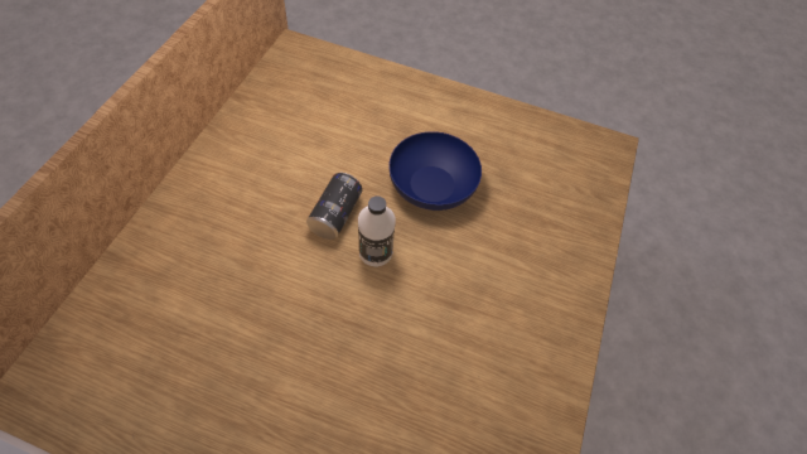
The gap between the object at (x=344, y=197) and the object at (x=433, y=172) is 5.9 cm.
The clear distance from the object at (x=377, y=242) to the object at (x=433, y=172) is 7.5 cm.
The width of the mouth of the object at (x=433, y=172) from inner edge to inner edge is 18.3 cm.
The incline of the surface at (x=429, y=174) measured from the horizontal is 0 deg.
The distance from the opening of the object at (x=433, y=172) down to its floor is 5.7 cm.
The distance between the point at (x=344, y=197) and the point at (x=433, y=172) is 21.9 cm.
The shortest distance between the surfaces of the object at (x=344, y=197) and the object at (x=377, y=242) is 4.0 cm.
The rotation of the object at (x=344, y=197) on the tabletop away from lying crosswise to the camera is 69 deg.
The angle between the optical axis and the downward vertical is 33 deg.
